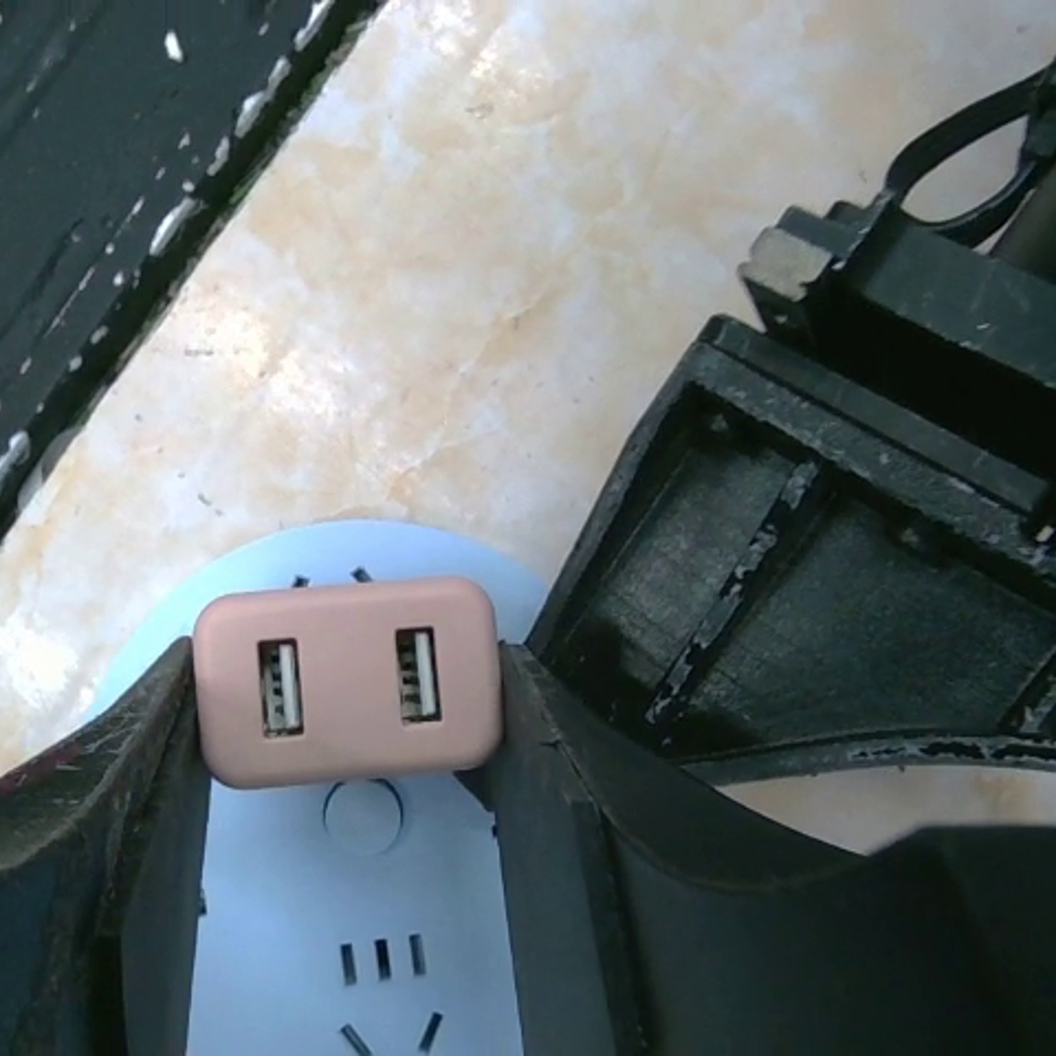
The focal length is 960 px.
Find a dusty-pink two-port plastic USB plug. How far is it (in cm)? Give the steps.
Position in the image: (348, 672)
Edges: (196, 695), (499, 667)
Apparent size = √((499 - 196)² + (695 - 667)²) = 304 px
True size ≈ 4.0 cm
Depth = focal length · true size / apparent size = 960 · 4.0 / 304 = 12.6 cm
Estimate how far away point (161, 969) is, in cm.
9.9
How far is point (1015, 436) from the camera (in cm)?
11.6
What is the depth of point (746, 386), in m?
0.128
